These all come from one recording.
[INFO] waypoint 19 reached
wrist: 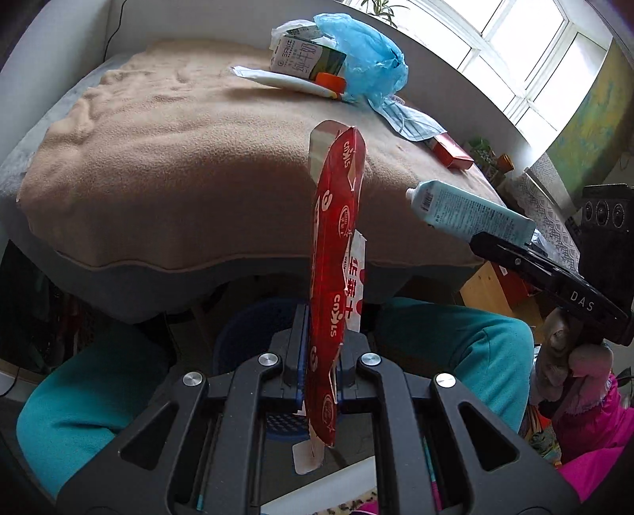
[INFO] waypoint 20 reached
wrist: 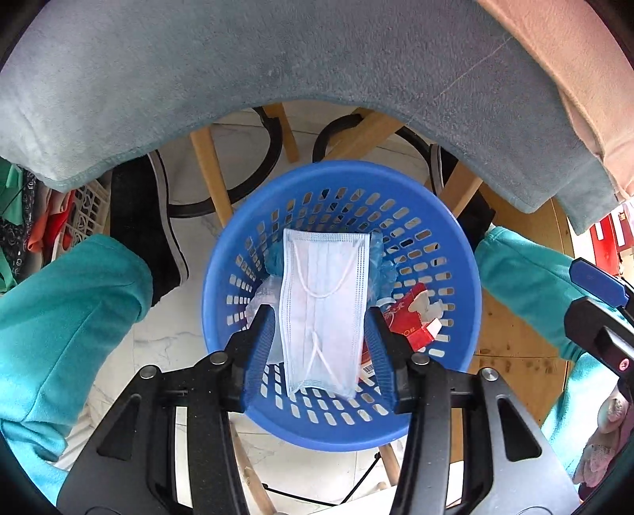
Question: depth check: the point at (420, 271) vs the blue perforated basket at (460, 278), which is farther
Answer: the point at (420, 271)

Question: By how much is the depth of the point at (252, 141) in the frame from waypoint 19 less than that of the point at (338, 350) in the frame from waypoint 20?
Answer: 6.3cm

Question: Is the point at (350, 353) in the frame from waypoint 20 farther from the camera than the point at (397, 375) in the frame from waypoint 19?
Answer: yes

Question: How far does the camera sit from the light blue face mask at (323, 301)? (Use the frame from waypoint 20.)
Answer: around 23.9cm

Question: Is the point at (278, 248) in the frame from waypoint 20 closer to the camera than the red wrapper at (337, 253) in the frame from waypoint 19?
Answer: no

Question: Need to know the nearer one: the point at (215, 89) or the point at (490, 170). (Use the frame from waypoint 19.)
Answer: the point at (215, 89)

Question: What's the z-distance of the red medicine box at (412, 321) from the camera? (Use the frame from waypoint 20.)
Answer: around 23.4cm

